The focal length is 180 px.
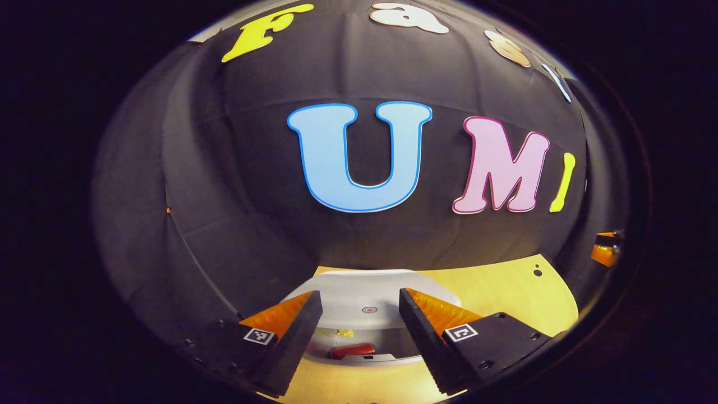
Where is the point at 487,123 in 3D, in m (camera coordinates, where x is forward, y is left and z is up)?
(0.329, -0.332, 0.248)

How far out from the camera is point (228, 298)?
0.527m

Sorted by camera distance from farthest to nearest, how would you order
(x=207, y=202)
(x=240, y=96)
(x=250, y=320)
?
(x=207, y=202) → (x=240, y=96) → (x=250, y=320)

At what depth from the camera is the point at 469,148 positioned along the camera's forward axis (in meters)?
0.380

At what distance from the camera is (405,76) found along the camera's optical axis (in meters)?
0.306

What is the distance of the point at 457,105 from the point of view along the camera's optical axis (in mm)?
327

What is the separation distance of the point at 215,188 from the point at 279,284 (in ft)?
1.803

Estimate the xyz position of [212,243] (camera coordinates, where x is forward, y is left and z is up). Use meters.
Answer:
(0.471, 0.527, -0.149)

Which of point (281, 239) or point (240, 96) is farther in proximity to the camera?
point (281, 239)

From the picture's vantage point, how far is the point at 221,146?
1.292 feet

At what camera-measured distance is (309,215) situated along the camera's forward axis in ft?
1.722

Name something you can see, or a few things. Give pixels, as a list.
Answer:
- white lid [370, 294]
- crumpled paper [345, 333]

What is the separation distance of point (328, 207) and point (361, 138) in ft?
0.763

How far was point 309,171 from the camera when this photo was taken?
44.2cm

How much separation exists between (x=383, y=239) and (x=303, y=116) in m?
0.461

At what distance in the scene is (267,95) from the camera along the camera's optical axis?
0.328 m

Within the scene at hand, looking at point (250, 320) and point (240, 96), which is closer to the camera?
point (250, 320)

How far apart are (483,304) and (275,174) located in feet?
2.786
